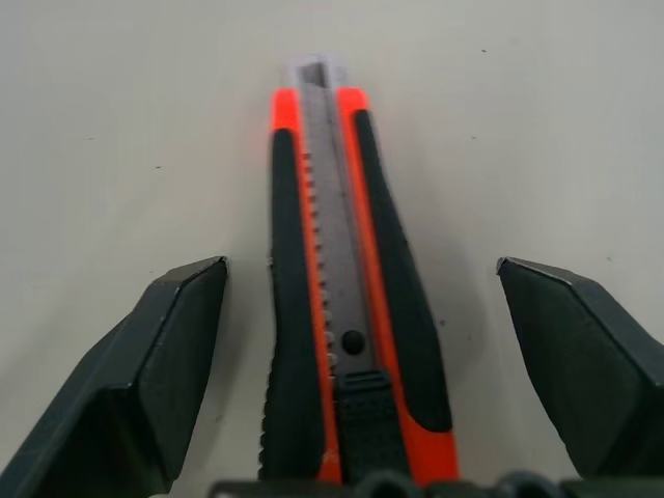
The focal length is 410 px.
Query: How far is the orange-black utility knife near (342, 312) from where the picture was taken? Measure in centimeters.
Result: 8.7
Query: For this image, determine the depth of pixel (327, 91). Measure in centimeters.
Result: 12.0
Query: Quick one: depth of pixel (188, 437)? Measure in centimeters.
Result: 7.4
Query: What's the depth to pixel (265, 313)? Measure in centimeters.
Result: 10.1
Query: Looking at this photo, is pixel (230, 255) or pixel (229, 448) farther from where the picture was taken?
Result: pixel (230, 255)
